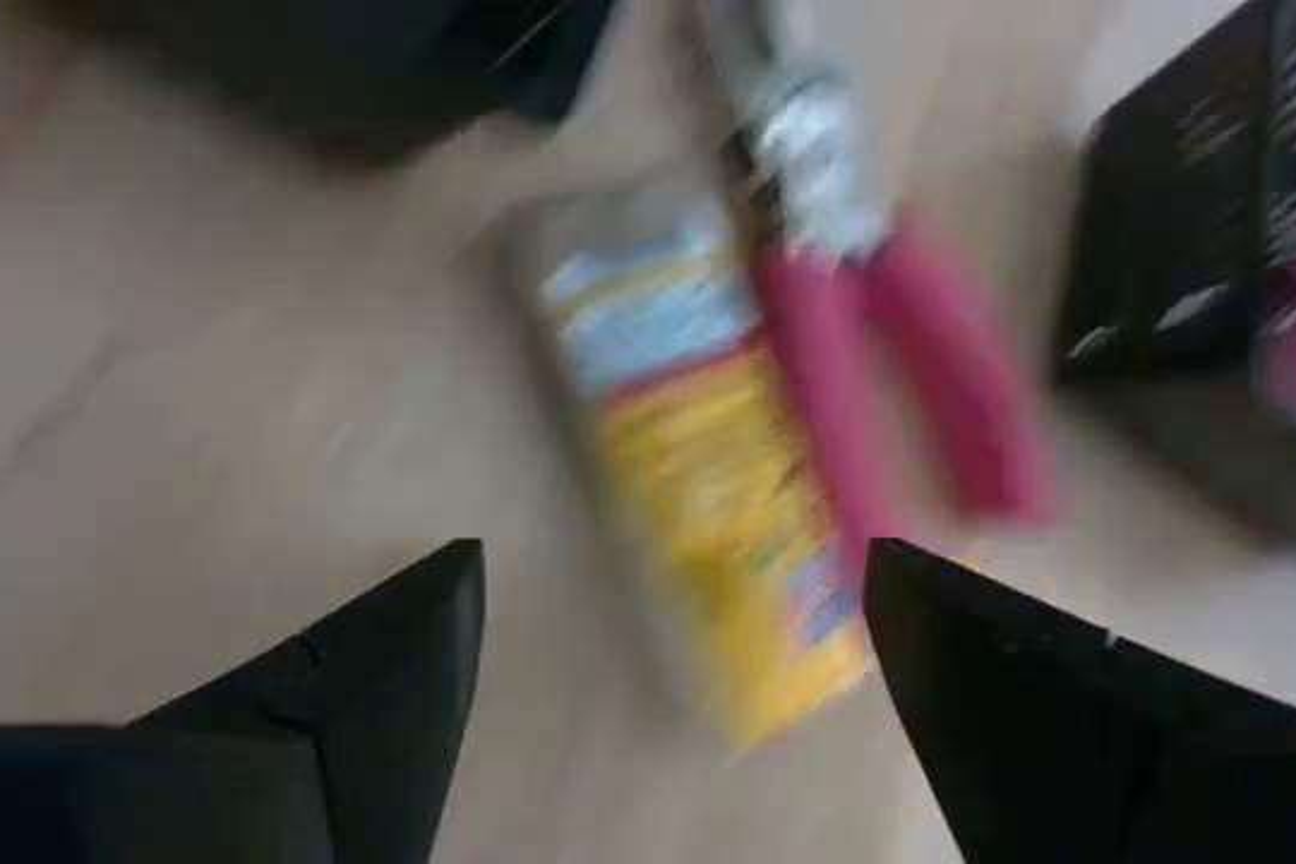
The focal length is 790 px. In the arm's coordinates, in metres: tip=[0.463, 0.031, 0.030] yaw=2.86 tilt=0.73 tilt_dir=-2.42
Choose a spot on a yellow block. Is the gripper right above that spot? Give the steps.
Yellow block: at (704, 469)
Spot straight below the gripper: (591, 578)
Error right in the picture ≈ 0.011 m
Error up in the picture ≈ 0.017 m
Picture right, in the arm's axes = (cos(yaw), sin(yaw)) = (cos(2.86), sin(2.86)) = (-0.961, 0.278)
Picture up, in the arm's axes = (-sin(yaw), cos(yaw)) = (-0.278, -0.961)
Move = error right × picture right + error up × picture up = 0.011 × (-0.961, 0.278) + 0.017 × (-0.278, -0.961) = (-0.015, -0.013) m
Target = tip + move = (0.463, 0.031) + (-0.015, -0.013) = (0.448, 0.018) m
Length of the move = √((-0.015)² + (-0.013)²) = 0.01985 m
Lined up (within 0.02 m)? 0.01985 < 0.02, so yes
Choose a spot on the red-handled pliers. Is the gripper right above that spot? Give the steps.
Red-handled pliers: at (951, 361)
Spot straight below the gripper: (591, 578)
Error right in the picture ≈ 0.075 m
Error up in the picture ≈ 0.046 m
Picture right, in the arm's axes = (cos(yaw), sin(yaw)) = (cos(2.86), sin(2.86)) = (-0.961, 0.278)
Picture up, in the arm's axes = (-sin(yaw), cos(yaw)) = (-0.278, -0.961)
Move = error right × picture right + error up × picture up = 0.075 × (-0.961, 0.278) + 0.046 × (-0.278, -0.961) = (-0.085, -0.023) m
Target = tip + move = (0.463, 0.031) + (-0.085, -0.023) = (0.378, 0.008) m
Length of the move = √((-0.085)² + (-0.023)²) = 0.088 m
Lined up (within 0.02 m)? 0.088 ≥ 0.02, so no
